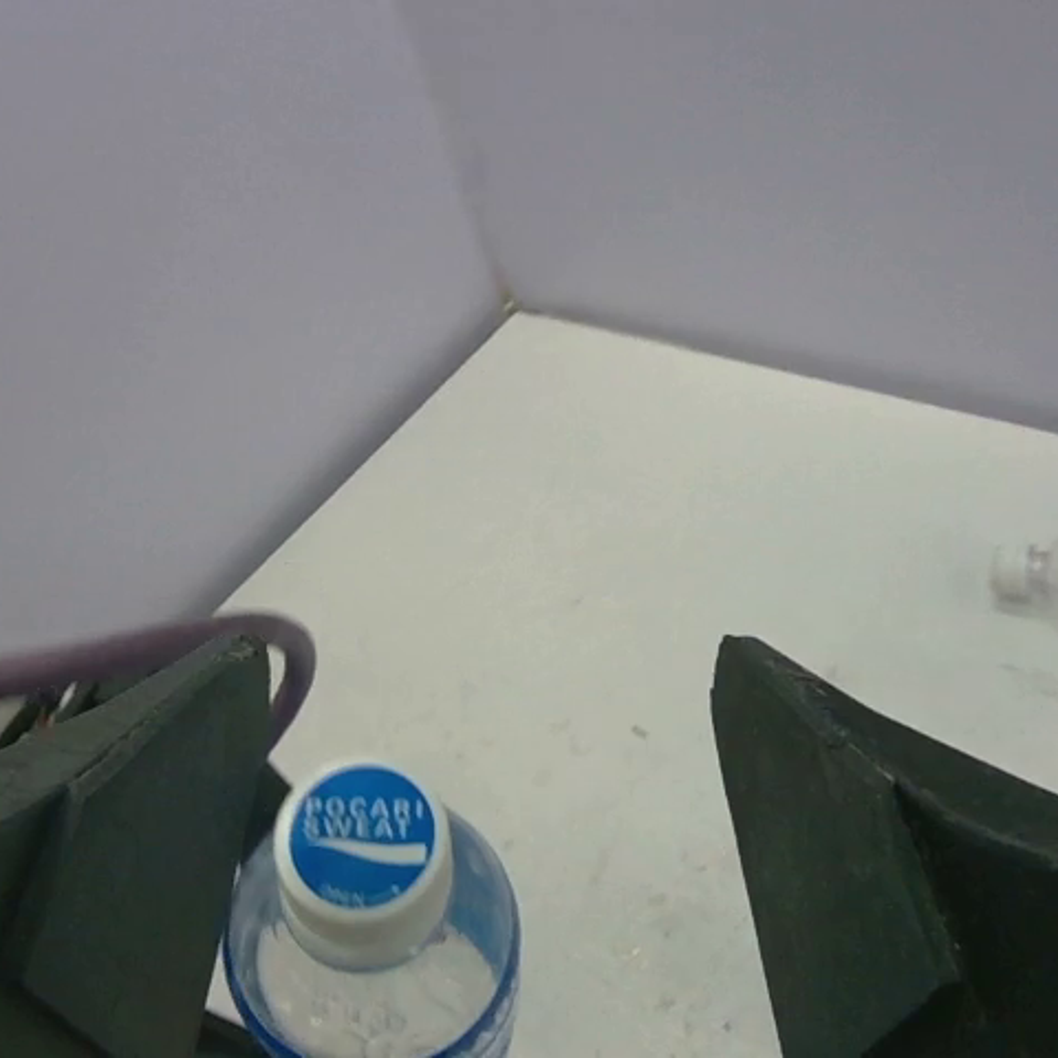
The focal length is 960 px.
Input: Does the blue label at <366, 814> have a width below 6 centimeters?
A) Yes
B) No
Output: A) Yes
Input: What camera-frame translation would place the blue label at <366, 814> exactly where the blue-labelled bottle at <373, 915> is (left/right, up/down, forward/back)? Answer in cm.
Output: Right 0.2 centimeters / down 1.6 centimeters / back 0.3 centimeters.
